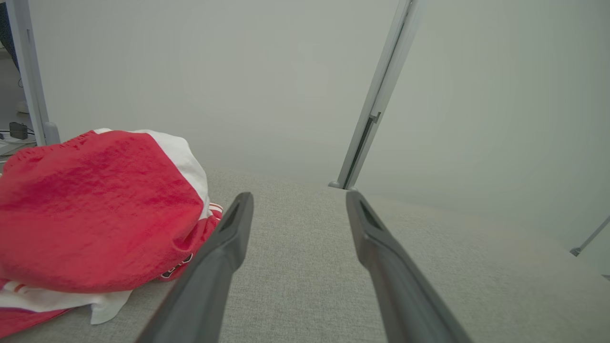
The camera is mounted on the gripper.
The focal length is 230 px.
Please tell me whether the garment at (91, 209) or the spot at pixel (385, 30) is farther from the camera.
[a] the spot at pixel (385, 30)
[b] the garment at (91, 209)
[a]
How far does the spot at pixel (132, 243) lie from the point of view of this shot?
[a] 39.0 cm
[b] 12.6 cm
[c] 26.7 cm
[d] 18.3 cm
[d]
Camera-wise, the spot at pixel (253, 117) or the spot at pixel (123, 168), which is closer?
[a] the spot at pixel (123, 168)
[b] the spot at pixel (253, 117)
[a]
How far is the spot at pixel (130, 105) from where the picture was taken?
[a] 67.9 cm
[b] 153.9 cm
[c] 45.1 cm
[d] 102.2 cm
[a]
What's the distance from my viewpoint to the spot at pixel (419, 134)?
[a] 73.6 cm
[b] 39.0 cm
[a]
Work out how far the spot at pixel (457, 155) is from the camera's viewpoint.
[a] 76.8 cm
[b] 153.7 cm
[a]
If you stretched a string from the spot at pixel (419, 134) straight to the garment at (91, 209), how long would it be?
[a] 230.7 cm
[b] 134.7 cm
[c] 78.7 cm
[c]
